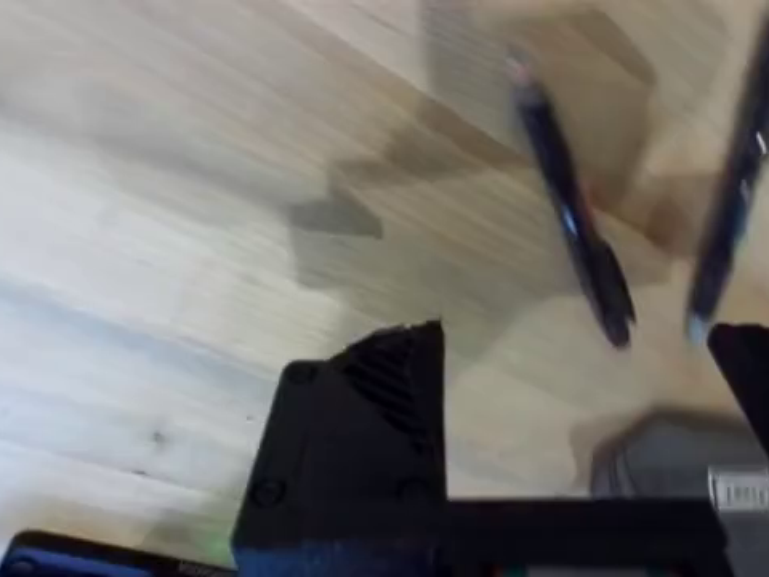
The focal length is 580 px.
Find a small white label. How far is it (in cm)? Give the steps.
Position in the image: (742, 489)
Edges: (742, 512), (744, 471)
Apparent size = √((744 − 742)² + (512 − 471)²) = 41 px
True size ≈ 2.0 cm
Distance = focal length × true size ÷ apparent size = 580 × 2.0 ÷ 41 = 28.3 cm
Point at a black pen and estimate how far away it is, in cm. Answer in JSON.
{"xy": [603, 281], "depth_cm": 25.4}
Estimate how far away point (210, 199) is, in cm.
21.1
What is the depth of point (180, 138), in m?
0.20
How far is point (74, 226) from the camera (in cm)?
20.9
